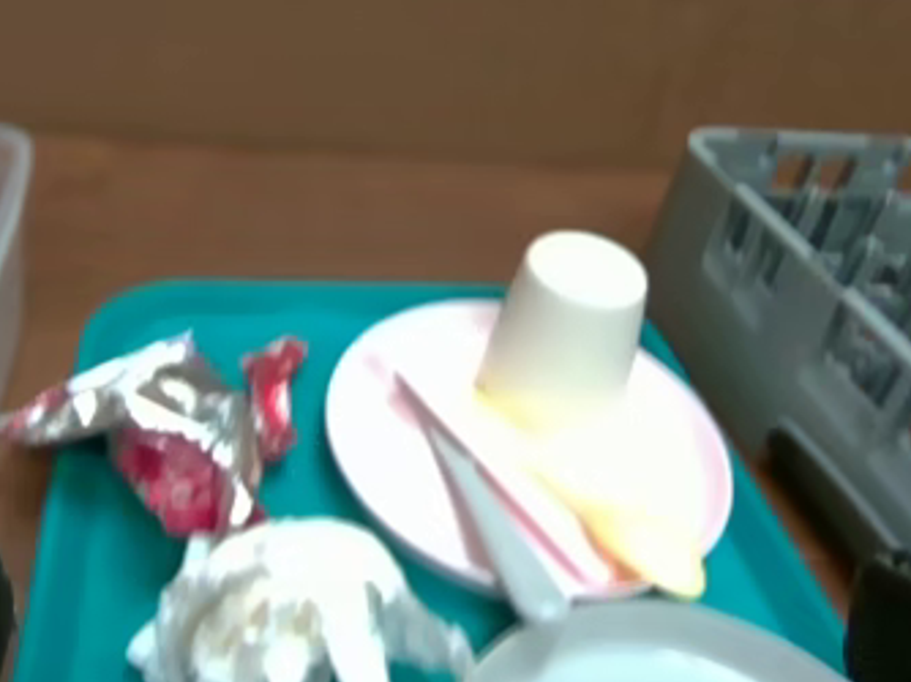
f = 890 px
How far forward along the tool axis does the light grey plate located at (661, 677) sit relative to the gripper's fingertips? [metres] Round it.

About 0.15 m along the axis.

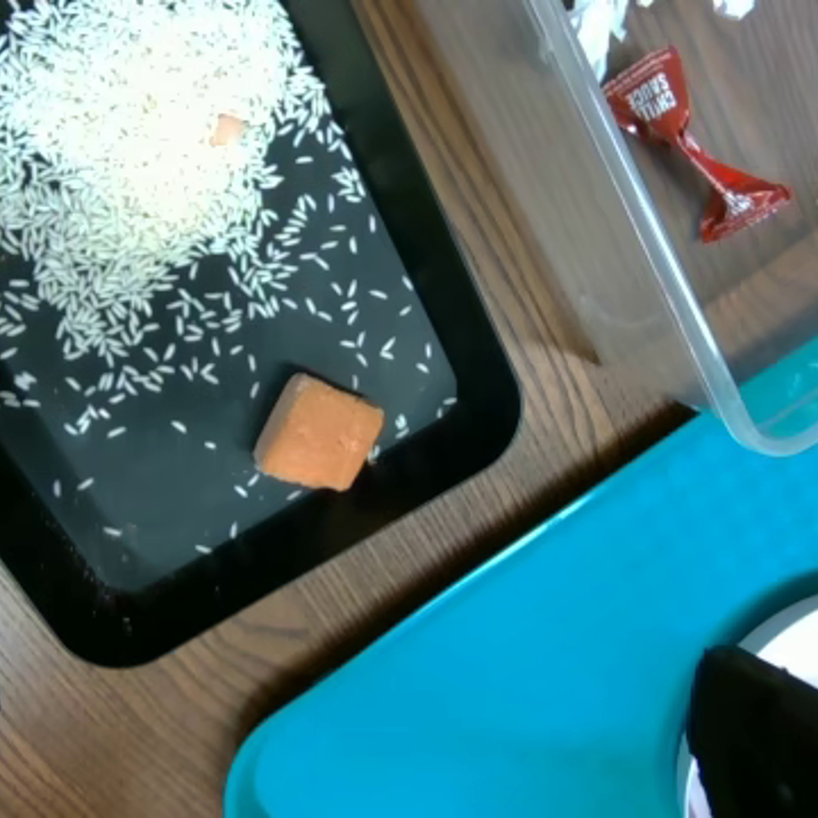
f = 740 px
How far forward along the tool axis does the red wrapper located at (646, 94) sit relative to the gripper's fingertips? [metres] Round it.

About 0.23 m along the axis.

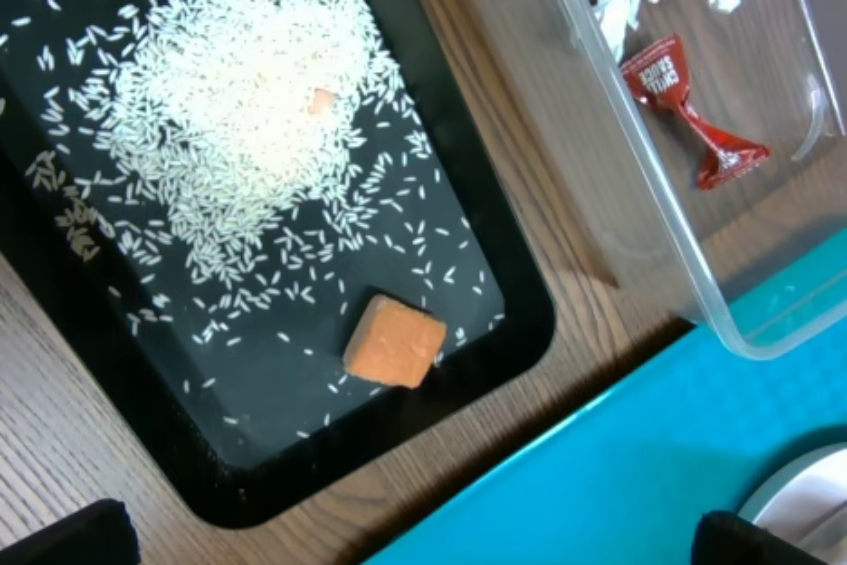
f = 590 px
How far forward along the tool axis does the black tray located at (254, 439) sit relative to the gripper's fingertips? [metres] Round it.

About 0.17 m along the axis.

